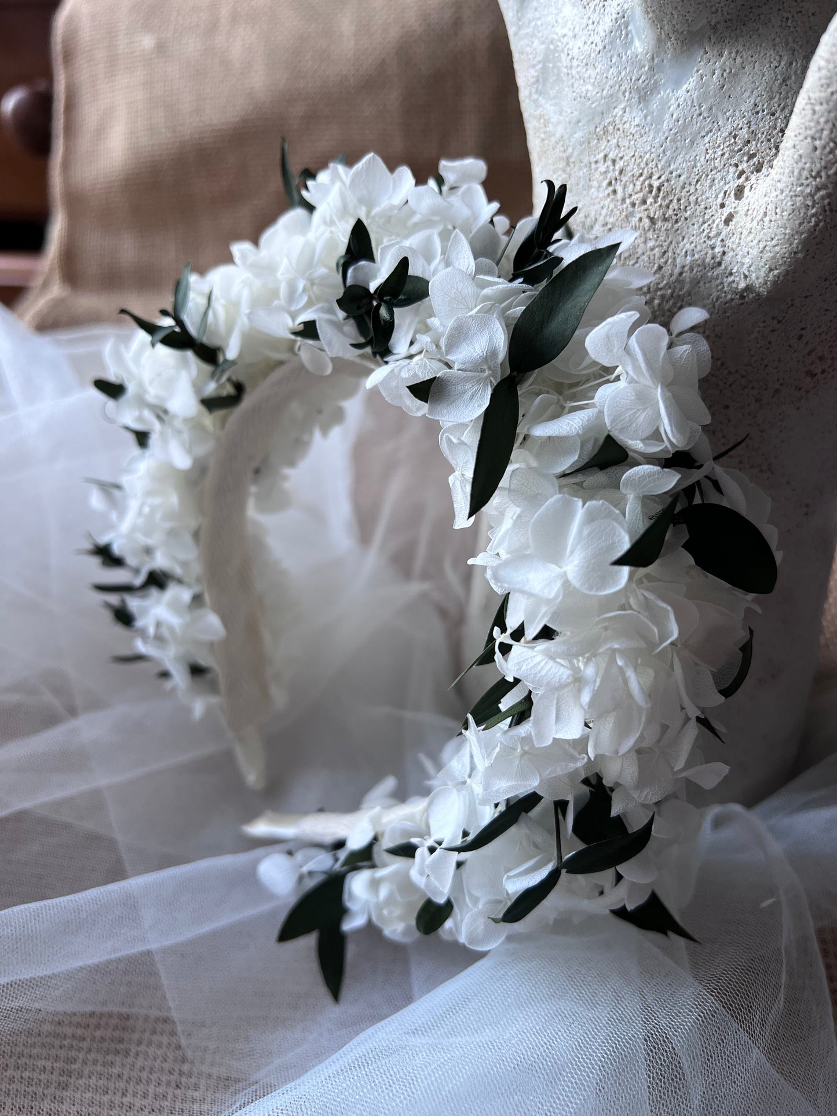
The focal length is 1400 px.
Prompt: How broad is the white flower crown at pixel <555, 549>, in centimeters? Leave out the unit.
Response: 18.0

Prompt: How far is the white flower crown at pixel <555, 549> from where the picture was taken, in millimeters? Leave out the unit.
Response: 287

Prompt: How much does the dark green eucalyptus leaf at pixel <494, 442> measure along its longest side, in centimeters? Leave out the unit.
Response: 3.8

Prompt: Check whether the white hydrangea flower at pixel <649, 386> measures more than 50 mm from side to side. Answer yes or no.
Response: no

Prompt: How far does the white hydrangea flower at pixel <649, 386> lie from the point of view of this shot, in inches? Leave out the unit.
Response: 11.3

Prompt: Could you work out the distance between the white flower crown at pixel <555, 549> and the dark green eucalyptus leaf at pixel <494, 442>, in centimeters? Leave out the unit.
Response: 2.7

